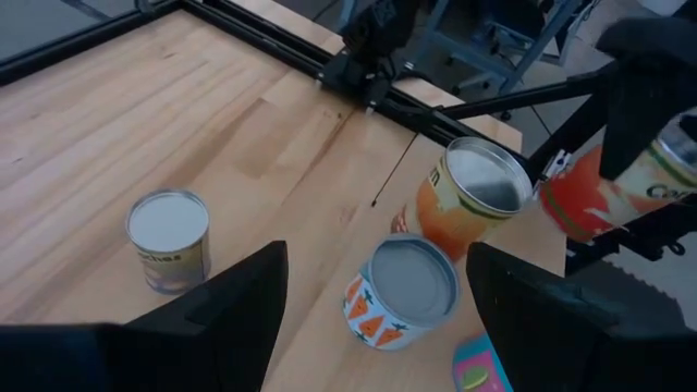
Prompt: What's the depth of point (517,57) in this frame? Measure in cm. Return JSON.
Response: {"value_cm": 242.2}

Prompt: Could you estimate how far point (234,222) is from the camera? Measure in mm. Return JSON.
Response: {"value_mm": 446}

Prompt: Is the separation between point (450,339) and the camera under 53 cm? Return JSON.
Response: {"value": true}

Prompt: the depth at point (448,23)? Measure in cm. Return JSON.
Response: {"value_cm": 237.5}

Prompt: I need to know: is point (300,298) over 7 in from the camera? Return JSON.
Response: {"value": true}

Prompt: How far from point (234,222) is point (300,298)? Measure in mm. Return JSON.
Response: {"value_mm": 128}

